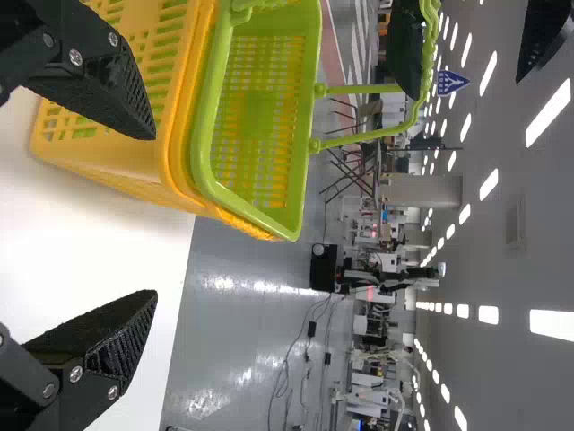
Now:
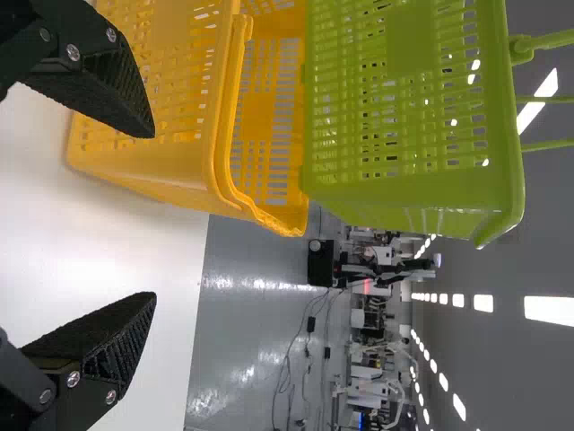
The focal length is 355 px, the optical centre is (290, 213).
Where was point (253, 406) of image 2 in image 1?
[249, 409]
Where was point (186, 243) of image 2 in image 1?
[171, 243]
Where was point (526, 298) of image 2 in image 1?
[531, 312]
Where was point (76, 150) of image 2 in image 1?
[40, 138]
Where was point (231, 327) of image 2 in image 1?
[229, 328]
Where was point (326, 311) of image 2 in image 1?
[328, 316]
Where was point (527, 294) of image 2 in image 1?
[533, 307]
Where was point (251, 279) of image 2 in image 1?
[251, 281]
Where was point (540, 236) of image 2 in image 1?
[548, 249]
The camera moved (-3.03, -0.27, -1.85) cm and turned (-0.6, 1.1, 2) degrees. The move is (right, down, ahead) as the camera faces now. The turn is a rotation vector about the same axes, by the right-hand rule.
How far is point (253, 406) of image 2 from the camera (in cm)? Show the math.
In image 1: (249, 409)
Lens distortion: small
With the camera's turn undone = (249, 409) rotated by (0.6, -1.1, -2) degrees = (249, 406)
Disparity in x = 249 - 253 = -4 px, too small to triangulate
Depth by eye ~ 279.6 cm
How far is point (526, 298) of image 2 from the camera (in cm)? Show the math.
In image 1: (531, 312)
Lens distortion: small
With the camera's turn undone = (531, 312) rotated by (0.6, -1.1, -2) degrees = (524, 299)
Disparity in x = 524 - 526 = -2 px, too small to triangulate
Depth by eye ~ 437.1 cm
